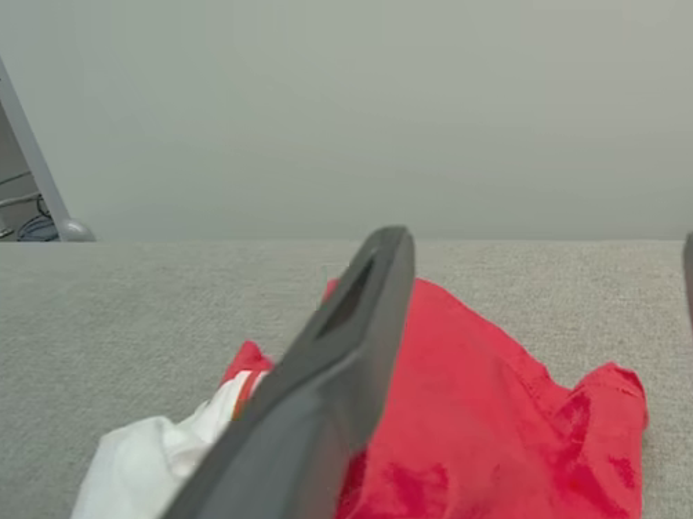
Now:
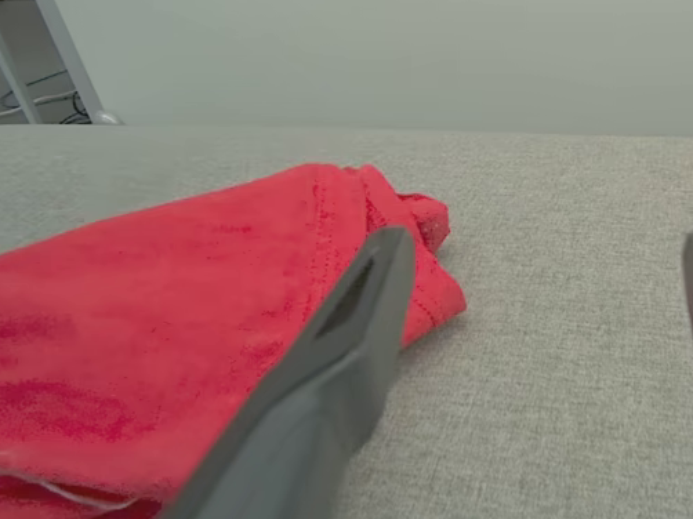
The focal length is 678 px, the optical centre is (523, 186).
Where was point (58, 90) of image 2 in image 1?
[22, 192]
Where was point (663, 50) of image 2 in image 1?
[610, 152]
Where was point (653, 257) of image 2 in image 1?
[593, 367]
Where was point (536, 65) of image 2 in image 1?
[492, 168]
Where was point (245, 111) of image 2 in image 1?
[211, 217]
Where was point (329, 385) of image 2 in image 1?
on the gripper
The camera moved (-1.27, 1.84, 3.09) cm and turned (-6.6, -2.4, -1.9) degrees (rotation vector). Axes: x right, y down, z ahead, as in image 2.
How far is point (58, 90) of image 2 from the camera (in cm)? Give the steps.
Match in image 1: (22, 192)
Lens distortion: too large to triangulate
Depth by eye ≈ 159.7 cm
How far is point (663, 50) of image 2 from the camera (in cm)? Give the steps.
Match in image 1: (610, 152)
Lens distortion: small
Corrected for the turn = (610, 152) rotated by (6.6, 2.4, 1.9) degrees = (643, 76)
Shift in y = 76 − 50 = 26 px
Pixels from centre = 76 − 186 = -110 px
Depth = (focal length × move down − pixels from centre × move ahead) ÷ shift = (678 × 1.84 − (-110) × 3.09) ÷ 26 = (1247.52 − (-339.9)) ÷ 26 = 1587.42 ÷ 26 = 61.1 cm
